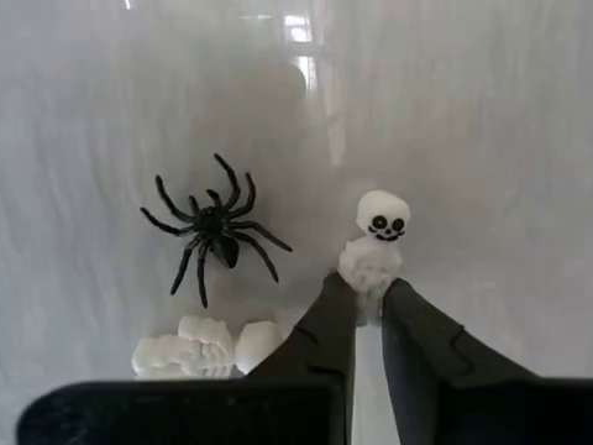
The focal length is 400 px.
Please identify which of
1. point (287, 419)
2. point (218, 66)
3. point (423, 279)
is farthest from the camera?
point (423, 279)

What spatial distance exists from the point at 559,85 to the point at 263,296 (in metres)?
0.096

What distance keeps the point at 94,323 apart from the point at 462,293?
0.098 meters

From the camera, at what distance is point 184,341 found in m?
0.101

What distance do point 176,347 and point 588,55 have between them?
131 millimetres

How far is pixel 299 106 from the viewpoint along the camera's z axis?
3.65 inches

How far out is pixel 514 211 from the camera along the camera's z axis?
0.109 meters

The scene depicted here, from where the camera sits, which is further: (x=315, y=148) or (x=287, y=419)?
(x=315, y=148)

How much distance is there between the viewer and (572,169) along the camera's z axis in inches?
4.25

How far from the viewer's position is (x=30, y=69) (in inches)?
3.29

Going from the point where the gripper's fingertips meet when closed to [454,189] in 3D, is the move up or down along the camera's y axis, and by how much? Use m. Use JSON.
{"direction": "up", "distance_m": 0.029}

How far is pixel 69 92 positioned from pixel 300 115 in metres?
0.048

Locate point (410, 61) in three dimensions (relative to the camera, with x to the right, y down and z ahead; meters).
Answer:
(0.027, -0.038, 0.093)

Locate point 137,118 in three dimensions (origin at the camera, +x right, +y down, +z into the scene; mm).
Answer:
(-34, -22, 88)

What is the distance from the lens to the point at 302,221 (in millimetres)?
100

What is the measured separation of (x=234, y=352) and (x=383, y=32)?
0.084 m

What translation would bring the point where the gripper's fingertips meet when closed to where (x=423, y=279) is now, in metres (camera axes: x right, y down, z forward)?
(0.016, -0.004, 0.002)

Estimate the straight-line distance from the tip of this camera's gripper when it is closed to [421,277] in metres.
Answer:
0.016

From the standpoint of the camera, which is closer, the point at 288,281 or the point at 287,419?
the point at 287,419

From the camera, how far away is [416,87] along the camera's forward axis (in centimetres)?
9.5

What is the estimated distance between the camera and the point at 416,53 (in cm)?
9.3

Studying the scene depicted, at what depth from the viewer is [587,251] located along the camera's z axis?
0.116 meters

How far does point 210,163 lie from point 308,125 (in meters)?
0.024

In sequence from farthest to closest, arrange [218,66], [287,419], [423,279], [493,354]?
[423,279], [218,66], [493,354], [287,419]

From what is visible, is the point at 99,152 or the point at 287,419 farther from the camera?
the point at 99,152

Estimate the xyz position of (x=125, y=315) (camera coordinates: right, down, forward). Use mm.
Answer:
(-41, 23, 100)

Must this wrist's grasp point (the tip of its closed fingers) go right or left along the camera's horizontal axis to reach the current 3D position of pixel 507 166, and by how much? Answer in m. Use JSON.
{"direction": "right", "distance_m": 0.038}
